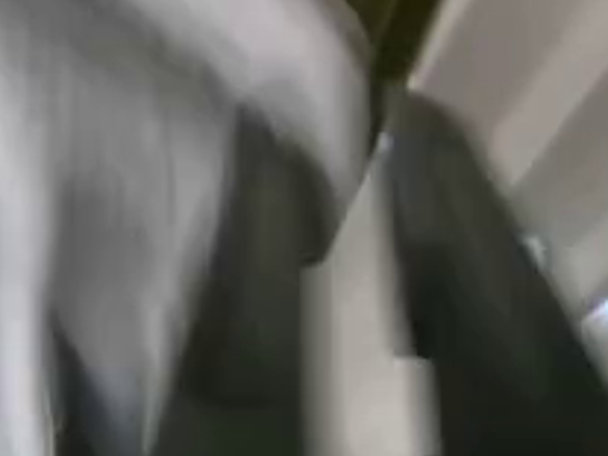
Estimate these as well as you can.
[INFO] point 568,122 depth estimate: 1.24 meters.
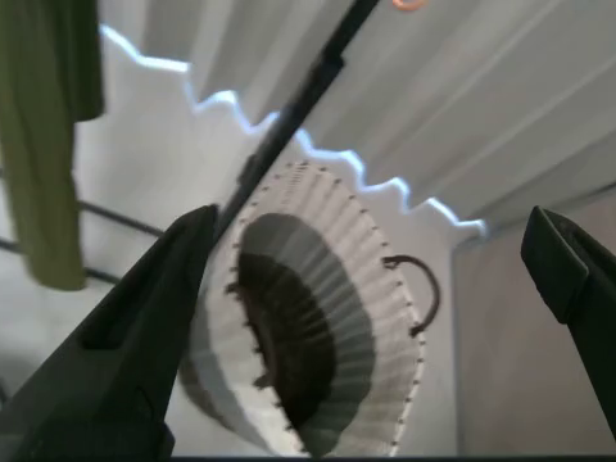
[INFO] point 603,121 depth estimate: 1.08 meters.
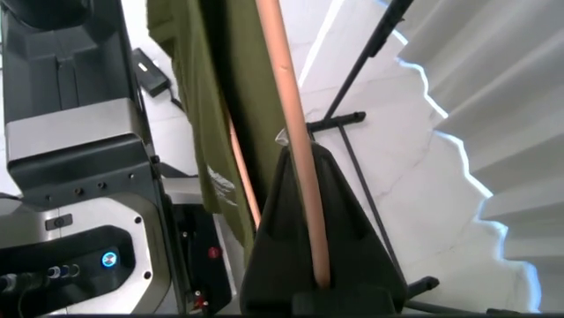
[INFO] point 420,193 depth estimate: 1.20 meters.
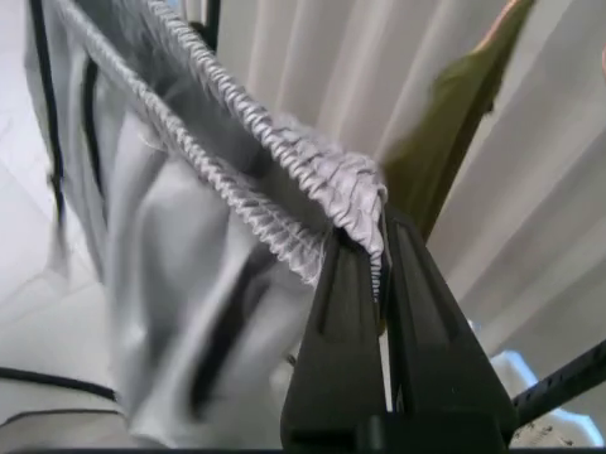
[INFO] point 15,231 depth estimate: 1.18 meters.
